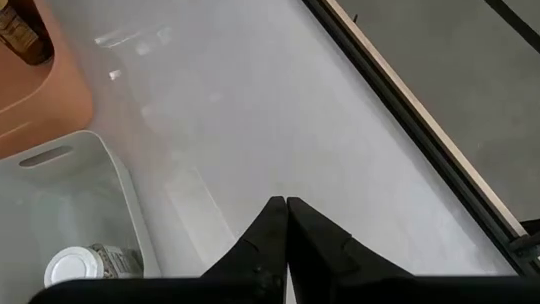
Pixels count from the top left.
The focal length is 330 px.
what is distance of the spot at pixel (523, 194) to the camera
50.5 inches

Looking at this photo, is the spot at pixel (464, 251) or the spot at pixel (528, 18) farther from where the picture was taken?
the spot at pixel (528, 18)

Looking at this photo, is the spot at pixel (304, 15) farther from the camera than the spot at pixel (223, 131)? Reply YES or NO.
YES

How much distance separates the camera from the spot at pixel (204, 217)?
15.4 inches

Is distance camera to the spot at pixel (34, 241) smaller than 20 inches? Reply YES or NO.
YES

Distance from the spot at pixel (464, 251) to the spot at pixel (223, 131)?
12.8 inches

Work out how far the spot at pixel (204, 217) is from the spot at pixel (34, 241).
8.0 inches

